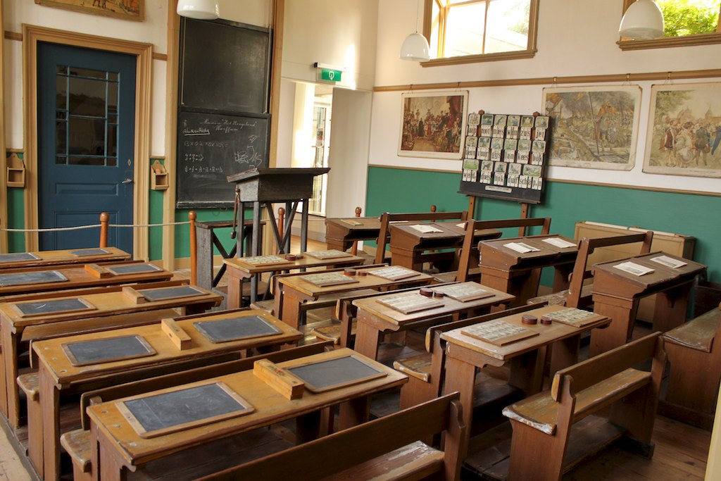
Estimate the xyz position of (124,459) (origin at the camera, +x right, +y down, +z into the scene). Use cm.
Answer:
(-68, 63, 175)

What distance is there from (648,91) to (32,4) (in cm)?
628

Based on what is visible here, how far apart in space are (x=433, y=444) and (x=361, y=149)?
685 centimetres

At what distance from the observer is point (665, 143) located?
628cm

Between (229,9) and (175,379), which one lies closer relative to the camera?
(175,379)

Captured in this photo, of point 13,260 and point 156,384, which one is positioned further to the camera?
point 13,260

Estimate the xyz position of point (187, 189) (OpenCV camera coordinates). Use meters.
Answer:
(-2.05, -0.61, 7.24)

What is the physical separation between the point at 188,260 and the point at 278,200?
2.85 metres

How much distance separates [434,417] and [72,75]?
19.2ft

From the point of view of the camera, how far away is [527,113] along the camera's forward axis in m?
7.46

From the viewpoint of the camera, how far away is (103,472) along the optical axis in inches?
75.0

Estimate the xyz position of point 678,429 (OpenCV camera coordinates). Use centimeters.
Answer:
(197, 117, 378)

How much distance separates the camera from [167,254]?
7191 millimetres

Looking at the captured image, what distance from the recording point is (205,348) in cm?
255

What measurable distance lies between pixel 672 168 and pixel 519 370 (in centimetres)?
385

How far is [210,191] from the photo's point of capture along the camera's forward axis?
24.4ft

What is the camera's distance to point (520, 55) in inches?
292

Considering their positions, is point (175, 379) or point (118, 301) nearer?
point (175, 379)

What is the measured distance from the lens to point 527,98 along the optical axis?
293 inches

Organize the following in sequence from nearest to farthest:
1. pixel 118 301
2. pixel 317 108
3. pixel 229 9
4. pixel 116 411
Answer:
pixel 116 411 → pixel 118 301 → pixel 229 9 → pixel 317 108

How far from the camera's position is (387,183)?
9.10 m

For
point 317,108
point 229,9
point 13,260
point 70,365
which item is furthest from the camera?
point 317,108

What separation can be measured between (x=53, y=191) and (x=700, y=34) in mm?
6694
